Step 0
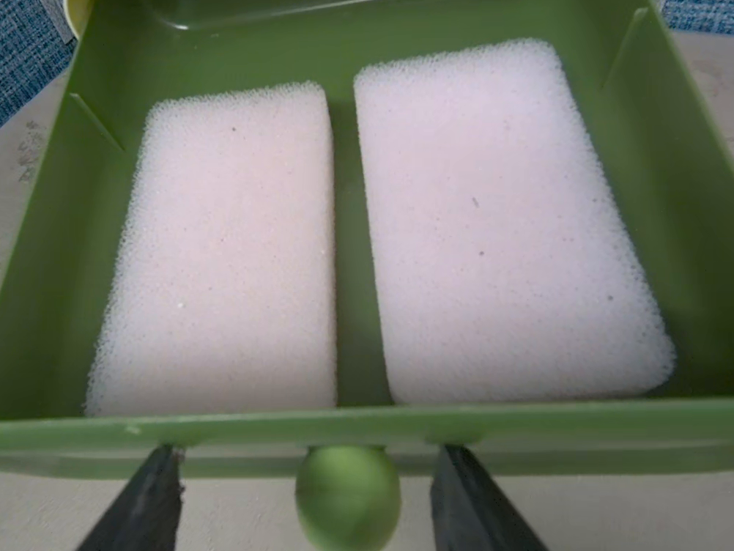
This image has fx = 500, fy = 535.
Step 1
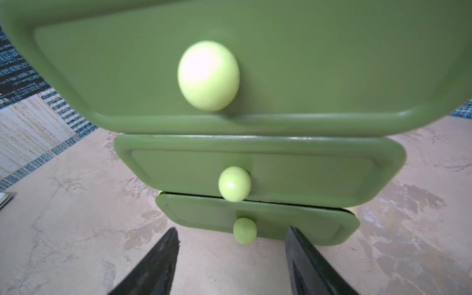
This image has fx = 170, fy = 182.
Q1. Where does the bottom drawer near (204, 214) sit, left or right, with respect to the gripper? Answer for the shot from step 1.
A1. left

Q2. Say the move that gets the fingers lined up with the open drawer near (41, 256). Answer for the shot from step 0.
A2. 85 mm left, 4 mm up

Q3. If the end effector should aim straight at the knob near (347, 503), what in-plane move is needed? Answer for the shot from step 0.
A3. 7 mm right, 7 mm down

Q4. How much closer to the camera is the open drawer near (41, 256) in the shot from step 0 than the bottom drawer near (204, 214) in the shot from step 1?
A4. 25 mm

